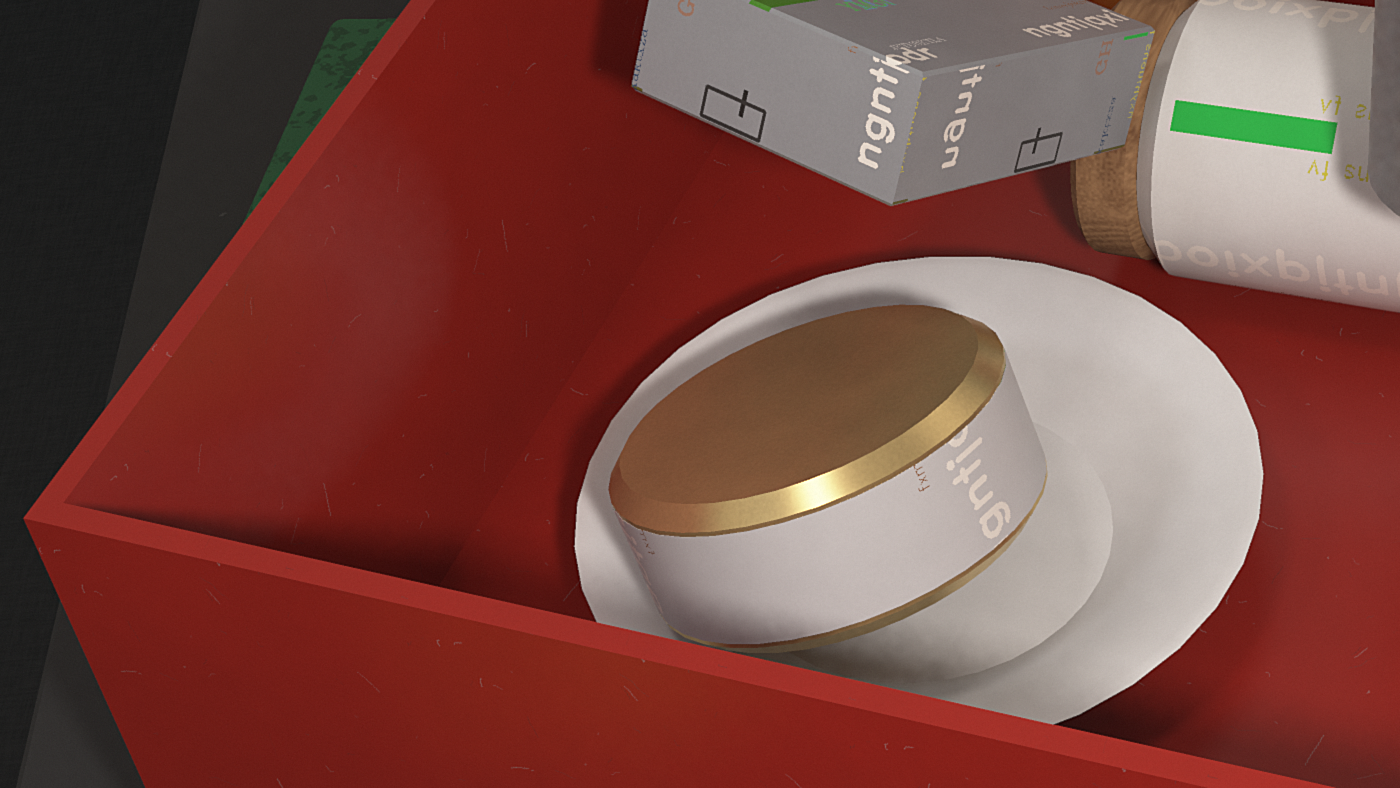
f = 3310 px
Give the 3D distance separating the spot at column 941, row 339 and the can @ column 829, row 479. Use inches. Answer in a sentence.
Going straight from the spot at column 941, row 339 to the can @ column 829, row 479 covers 2.0 inches.
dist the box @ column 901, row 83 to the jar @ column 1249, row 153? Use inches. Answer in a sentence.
The real-world distance between the box @ column 901, row 83 and the jar @ column 1249, row 153 is approximately 3.9 inches.
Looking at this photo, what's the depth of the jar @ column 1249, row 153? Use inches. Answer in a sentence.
From the lens, the jar @ column 1249, row 153 is about 27.4 inches away.
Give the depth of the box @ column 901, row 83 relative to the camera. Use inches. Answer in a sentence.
Seen from the camera, the box @ column 901, row 83 lies at a depth of 25.0 inches.
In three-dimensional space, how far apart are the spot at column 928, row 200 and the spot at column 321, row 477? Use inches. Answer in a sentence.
The straight-line distance between the spot at column 928, row 200 and the spot at column 321, row 477 is 7.3 inches.
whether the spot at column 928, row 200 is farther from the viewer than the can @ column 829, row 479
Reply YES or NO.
YES
